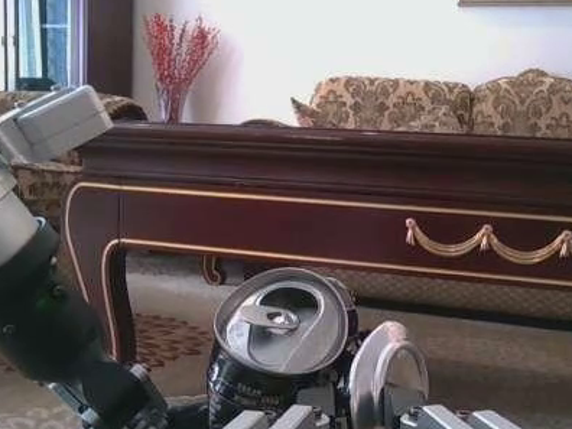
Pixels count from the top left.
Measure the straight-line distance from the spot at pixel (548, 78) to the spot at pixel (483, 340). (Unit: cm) 137.9
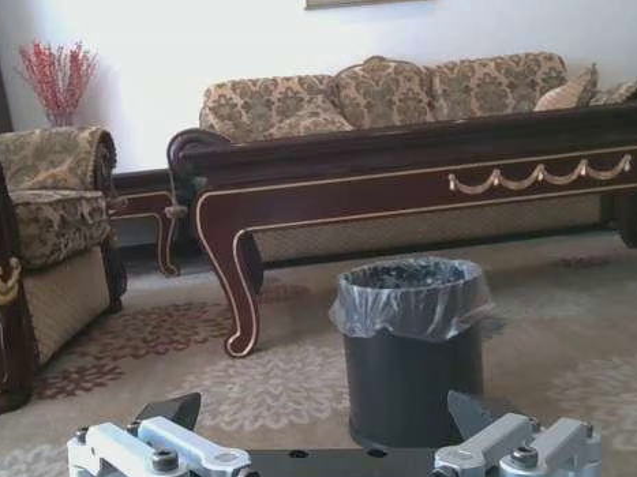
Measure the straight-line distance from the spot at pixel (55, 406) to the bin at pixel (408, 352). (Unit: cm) 78.7
